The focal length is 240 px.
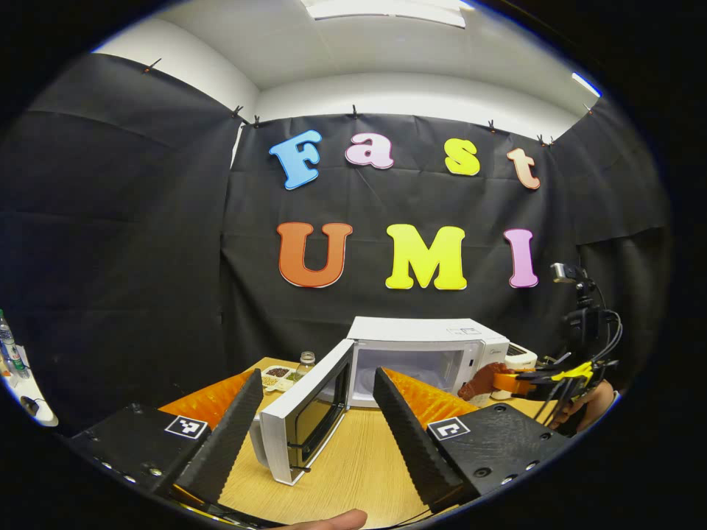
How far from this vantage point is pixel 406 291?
926mm

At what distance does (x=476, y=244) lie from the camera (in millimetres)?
919

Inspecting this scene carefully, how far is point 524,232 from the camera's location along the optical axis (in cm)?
86.5

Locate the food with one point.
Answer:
(483, 379)

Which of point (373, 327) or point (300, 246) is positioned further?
point (300, 246)

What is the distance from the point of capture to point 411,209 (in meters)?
0.955

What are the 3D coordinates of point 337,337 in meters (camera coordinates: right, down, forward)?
(-0.057, 0.324, 0.884)

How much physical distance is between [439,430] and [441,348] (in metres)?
0.472

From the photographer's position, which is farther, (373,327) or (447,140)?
(447,140)

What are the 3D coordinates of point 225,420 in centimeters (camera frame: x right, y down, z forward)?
(-5.1, 7.5, 6.7)

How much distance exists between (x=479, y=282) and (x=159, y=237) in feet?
4.127

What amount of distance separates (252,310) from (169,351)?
16.13 inches

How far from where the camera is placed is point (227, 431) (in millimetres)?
63

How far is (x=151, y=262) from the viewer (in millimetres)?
590

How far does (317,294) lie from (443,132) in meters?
1.085

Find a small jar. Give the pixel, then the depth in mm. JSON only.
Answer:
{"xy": [305, 362], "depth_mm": 424}

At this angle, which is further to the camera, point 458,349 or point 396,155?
point 396,155

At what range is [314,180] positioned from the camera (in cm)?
97.4

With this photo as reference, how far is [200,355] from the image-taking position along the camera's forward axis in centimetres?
73.6
